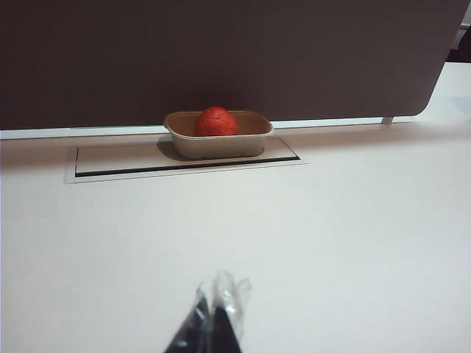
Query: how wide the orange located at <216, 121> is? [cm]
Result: I'd say 6.8 cm.
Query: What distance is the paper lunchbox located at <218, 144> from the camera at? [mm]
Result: I'd estimate 553 mm.
